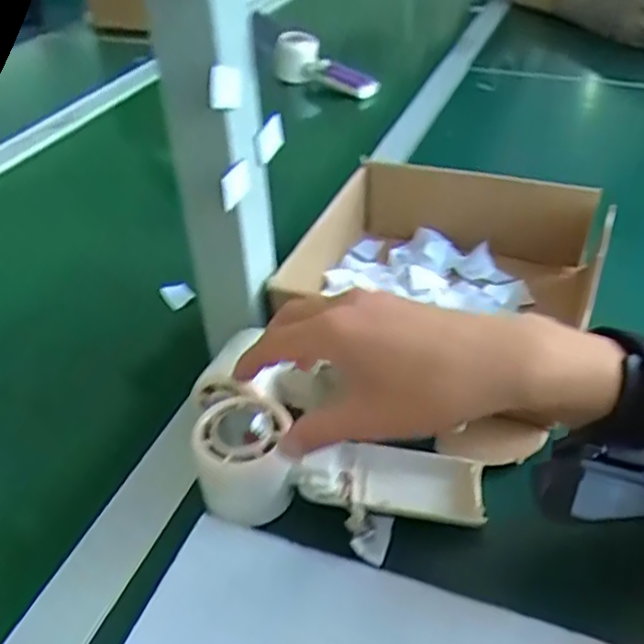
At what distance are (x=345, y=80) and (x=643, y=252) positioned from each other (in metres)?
0.456

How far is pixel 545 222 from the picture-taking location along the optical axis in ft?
1.946

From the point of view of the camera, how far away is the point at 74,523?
90.2 cm

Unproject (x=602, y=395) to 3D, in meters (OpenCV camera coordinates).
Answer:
(0.126, 0.033, 0.302)

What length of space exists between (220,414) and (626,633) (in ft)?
0.827

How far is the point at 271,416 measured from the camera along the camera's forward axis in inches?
15.22

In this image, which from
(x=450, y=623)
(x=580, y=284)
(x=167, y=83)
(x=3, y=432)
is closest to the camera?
(x=450, y=623)

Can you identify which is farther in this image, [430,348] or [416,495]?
[416,495]

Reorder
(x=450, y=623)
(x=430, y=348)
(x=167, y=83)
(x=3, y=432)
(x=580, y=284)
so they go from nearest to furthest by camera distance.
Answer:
(x=430, y=348)
(x=450, y=623)
(x=167, y=83)
(x=580, y=284)
(x=3, y=432)

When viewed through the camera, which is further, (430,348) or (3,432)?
(3,432)

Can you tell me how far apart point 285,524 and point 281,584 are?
0.043 metres

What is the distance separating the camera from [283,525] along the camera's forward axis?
384 mm

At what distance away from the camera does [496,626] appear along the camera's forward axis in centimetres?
32.8

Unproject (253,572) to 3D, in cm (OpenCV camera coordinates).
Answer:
(-3.6, 13.1, 35.2)

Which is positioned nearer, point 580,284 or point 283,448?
point 283,448

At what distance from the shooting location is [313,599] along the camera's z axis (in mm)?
340

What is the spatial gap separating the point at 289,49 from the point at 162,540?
78.3 centimetres

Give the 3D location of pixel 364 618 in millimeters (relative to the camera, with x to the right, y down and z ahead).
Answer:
(21, 147, 333)

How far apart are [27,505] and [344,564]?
654 millimetres

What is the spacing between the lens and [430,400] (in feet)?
0.990

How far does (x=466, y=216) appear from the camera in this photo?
24.39 inches

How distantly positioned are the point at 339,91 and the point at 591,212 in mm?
489

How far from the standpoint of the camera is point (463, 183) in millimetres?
568
